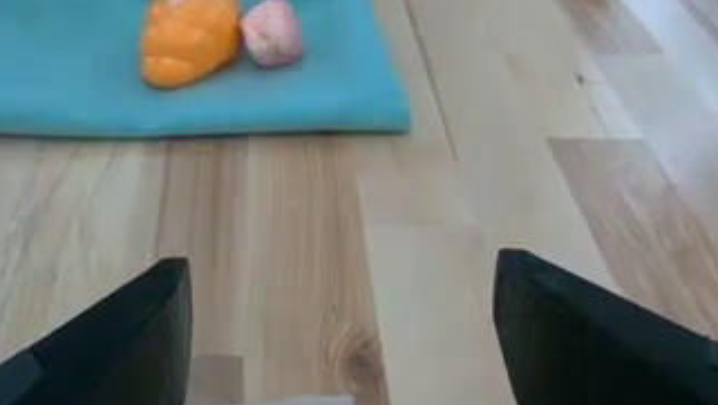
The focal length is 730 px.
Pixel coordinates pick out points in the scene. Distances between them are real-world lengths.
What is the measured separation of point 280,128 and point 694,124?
0.196 metres

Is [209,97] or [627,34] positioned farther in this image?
[627,34]

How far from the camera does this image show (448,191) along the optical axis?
30.2cm

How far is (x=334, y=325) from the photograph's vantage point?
0.245 m

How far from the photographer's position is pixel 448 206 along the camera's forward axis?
294 mm

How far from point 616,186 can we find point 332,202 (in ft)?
0.396

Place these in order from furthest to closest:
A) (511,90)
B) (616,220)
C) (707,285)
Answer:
(511,90)
(616,220)
(707,285)

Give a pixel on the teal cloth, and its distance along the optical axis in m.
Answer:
(1, 74), 0.301 m

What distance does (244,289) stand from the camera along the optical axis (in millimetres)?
250

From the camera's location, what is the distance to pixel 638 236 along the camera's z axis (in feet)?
0.968

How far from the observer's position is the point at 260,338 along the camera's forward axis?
236mm

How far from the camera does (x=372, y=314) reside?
25.0cm

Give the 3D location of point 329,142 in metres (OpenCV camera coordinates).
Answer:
(-0.014, -0.027, 0.316)

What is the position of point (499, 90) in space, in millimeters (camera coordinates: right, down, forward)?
(68, -55, 362)

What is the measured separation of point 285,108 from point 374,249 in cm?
8.0

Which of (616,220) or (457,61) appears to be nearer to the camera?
(616,220)

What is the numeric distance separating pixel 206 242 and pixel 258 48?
0.106 m

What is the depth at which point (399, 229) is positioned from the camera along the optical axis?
282 millimetres
